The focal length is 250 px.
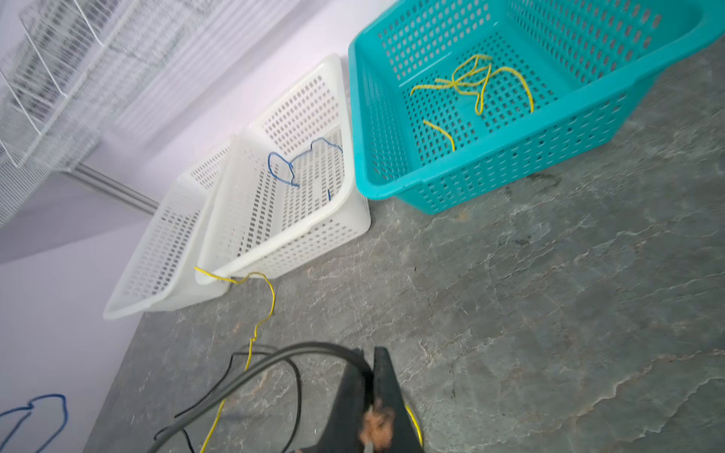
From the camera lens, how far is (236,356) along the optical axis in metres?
0.382

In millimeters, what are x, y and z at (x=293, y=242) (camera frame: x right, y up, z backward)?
(-89, -28, -308)

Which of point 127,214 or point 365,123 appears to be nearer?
point 365,123

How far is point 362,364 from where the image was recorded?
0.271 ft

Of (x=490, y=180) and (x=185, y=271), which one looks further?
(x=185, y=271)

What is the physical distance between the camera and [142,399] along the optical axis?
18.39 inches

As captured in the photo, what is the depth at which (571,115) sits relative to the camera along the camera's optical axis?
0.547ft

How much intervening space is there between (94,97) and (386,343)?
0.511 meters

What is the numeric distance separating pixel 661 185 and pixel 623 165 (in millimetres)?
30

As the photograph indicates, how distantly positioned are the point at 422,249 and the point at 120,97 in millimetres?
493

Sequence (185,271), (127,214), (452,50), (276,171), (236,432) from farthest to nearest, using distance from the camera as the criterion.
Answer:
1. (127,214)
2. (276,171)
3. (452,50)
4. (185,271)
5. (236,432)

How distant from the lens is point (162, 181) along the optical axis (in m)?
0.716

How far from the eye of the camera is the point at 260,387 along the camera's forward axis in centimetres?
33.0

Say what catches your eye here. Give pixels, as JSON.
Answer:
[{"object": "black cable", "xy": [309, 344]}]

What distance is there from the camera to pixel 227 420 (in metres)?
0.336

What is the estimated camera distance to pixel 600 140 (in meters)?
0.231

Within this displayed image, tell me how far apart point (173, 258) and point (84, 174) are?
1.164ft

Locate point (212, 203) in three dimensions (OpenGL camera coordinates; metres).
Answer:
(-0.272, 0.024, -0.448)
